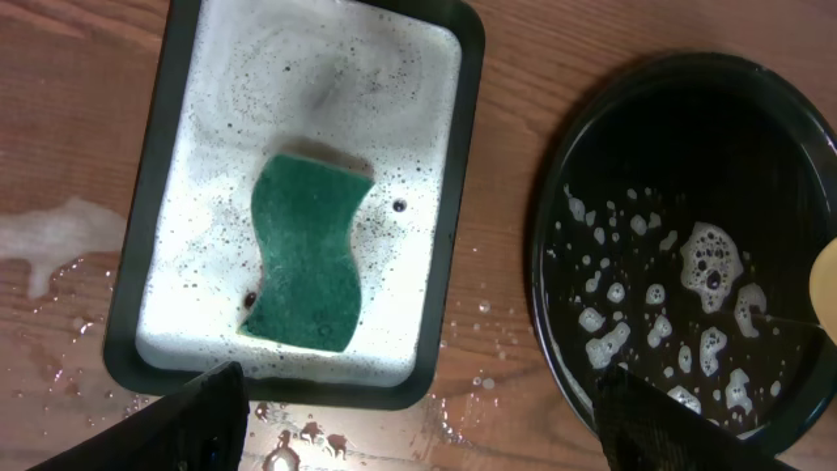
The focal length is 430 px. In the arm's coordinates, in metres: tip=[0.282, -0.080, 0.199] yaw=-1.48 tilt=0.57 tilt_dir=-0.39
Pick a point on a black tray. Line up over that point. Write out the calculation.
Black tray: pixel (149, 380)
Going straight down, the gripper lands at: (339, 301)
Offset right in the picture ≈ -0.104 m
Offset up in the picture ≈ -0.043 m
Picture right, in the arm's axes = (cos(yaw), sin(yaw)) = (cos(-1.48), sin(-1.48)) = (0.091, -0.996)
Picture up, in the arm's axes = (-sin(yaw), cos(yaw)) = (0.996, 0.091)
Move = offset right · picture right + offset up · picture up = -0.104 · (0.091, -0.996) + (-0.043) · (0.996, 0.091) = (-0.052, 0.100) m
Target = tip + move = (0.282, -0.080) + (-0.052, 0.100) = (0.230, 0.020) m
Distance to move = √((-0.052)² + 0.100²) = 0.113 m
Already lined up (within 0.02 m)? 0.113 ≥ 0.02, so no
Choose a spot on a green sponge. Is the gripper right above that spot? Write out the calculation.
Green sponge: pixel (309, 194)
Going straight down, the gripper lands at: (339, 301)
Offset right in the picture ≈ -0.019 m
Offset up in the picture ≈ 0.065 m
Picture right, in the arm's axes = (cos(yaw), sin(yaw)) = (cos(-1.48), sin(-1.48)) = (0.091, -0.996)
Picture up, in the arm's axes = (-sin(yaw), cos(yaw)) = (0.996, 0.091)
Move = offset right · picture right + offset up · picture up = -0.019 · (0.091, -0.996) + 0.065 · (0.996, 0.091) = (0.063, 0.025) m
Target = tip + move = (0.282, -0.080) + (0.063, 0.025) = (0.345, -0.055) m
Distance to move = √(0.063² + 0.025²) = 0.068 m
Lined up (within 0.02 m)? 0.068 ≥ 0.02, so no
